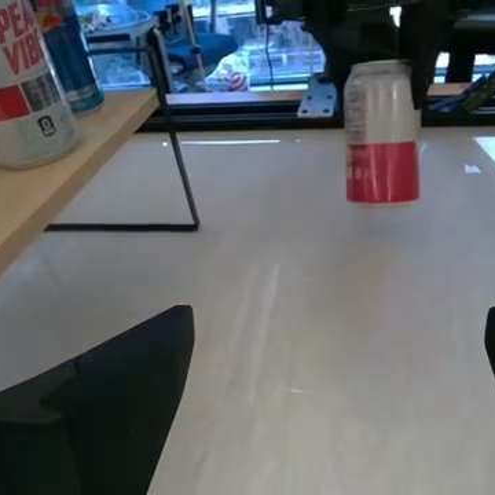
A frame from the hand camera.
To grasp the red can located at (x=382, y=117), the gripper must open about 5.7 cm.
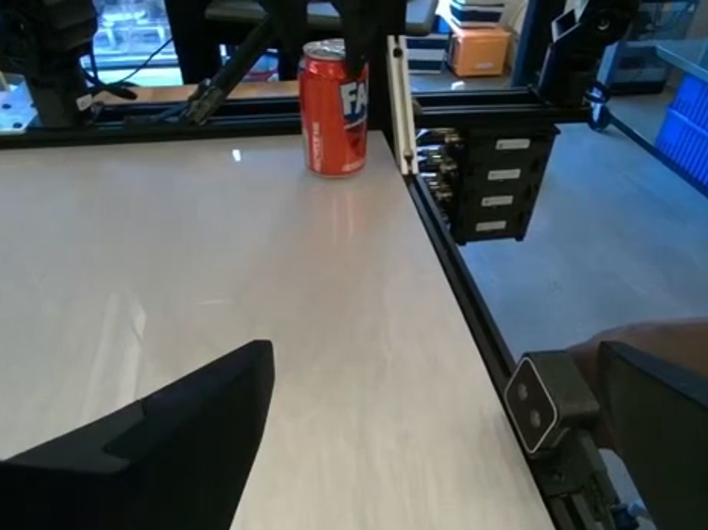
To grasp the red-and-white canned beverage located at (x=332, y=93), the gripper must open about 6.5 cm.
